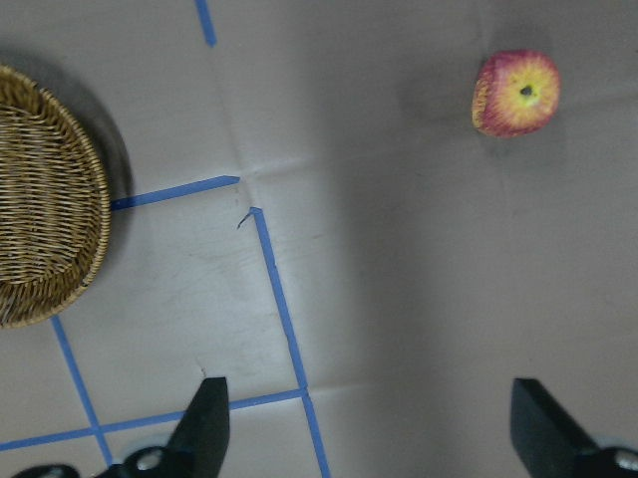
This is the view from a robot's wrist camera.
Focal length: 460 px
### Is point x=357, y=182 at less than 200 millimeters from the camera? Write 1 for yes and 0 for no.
0

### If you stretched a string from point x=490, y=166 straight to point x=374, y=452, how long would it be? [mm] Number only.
323

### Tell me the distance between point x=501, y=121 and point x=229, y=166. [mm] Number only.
242

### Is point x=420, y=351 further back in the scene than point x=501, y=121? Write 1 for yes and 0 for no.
1

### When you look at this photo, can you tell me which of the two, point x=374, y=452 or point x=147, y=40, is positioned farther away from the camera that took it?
point x=374, y=452

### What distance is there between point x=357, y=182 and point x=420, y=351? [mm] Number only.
185

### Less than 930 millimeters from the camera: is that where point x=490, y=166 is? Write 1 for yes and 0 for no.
1

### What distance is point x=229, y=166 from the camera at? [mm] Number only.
438

